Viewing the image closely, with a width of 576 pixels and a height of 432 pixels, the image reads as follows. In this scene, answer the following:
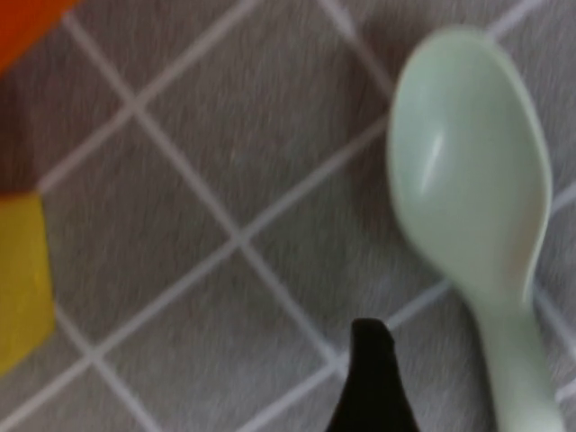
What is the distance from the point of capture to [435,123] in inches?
5.39

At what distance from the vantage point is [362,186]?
150 millimetres

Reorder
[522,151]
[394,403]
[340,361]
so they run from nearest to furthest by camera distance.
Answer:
[394,403] → [522,151] → [340,361]

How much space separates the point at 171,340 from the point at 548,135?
120mm

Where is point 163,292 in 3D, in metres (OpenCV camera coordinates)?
(-0.036, 0.021, 0.163)

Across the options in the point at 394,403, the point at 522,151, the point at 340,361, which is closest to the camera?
the point at 394,403

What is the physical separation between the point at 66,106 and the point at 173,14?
0.040 m

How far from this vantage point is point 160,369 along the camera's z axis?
0.548 feet

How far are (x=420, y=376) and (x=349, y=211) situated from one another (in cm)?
5.2

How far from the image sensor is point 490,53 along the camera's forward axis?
134 millimetres

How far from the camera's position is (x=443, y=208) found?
14.0 centimetres

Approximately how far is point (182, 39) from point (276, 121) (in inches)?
1.33

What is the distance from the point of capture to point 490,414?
156mm

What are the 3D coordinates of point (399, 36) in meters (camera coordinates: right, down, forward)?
(0.030, -0.049, 0.143)

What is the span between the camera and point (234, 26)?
0.483 ft

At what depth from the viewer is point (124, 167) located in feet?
0.516

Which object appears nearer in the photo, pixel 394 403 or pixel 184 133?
pixel 394 403

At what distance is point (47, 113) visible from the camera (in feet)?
0.507

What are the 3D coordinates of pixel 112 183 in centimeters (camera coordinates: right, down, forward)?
(-4.9, -1.1, 15.6)

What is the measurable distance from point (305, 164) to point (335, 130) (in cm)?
1.2

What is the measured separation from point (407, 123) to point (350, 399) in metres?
0.079

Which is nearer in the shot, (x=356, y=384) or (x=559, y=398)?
(x=356, y=384)

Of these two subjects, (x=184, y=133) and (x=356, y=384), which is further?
(x=184, y=133)
